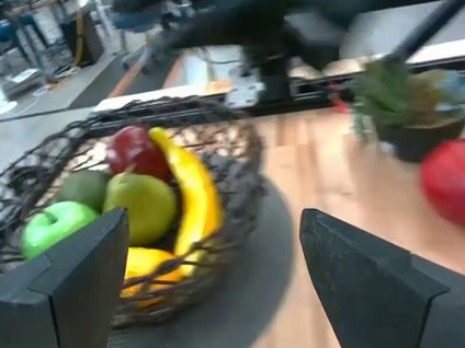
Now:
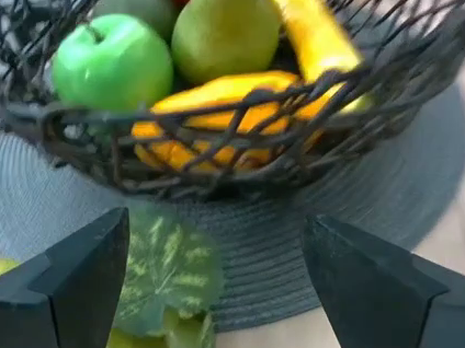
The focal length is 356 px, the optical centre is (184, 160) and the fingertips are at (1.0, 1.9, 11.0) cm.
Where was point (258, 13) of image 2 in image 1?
[155, 196]
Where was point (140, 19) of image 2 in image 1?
[83, 202]
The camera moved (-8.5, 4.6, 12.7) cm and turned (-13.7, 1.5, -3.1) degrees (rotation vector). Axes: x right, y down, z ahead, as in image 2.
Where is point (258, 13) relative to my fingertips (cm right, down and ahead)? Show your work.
Same point in image 1: (155, 196)
Lens distortion: small
Corrected for the turn = (155, 196) rotated by (13.7, -1.5, 3.1) degrees = (146, 109)
Parallax in x = 146 - 258 = -112 px
Pixels from centre = 146 - 184 = -38 px
Depth = (focal length * move right - pixels from centre * move ahead) / parallax = (356 * (-8.5) - (-38) * 12.7) / (-112) = (-3026 - (-482.6)) / (-112) = -2543.4 / (-112) = 22.7 cm
Right of the camera = (x - centre x) * depth / focal length = (258 - 184) * 22.7 / 356 = 4.7 cm
Down from the camera = (y - centre y) * depth / focal length = (13 - 160) * 22.7 / 356 = -9.4 cm
Offset = (right, down, depth) - fingertips = (4.7, -9.4, 22.7) - (1.0, 1.9, 11.0) = (3.7, -11.3, 11.7) cm
If I closed now, would that point be between the fingertips? no
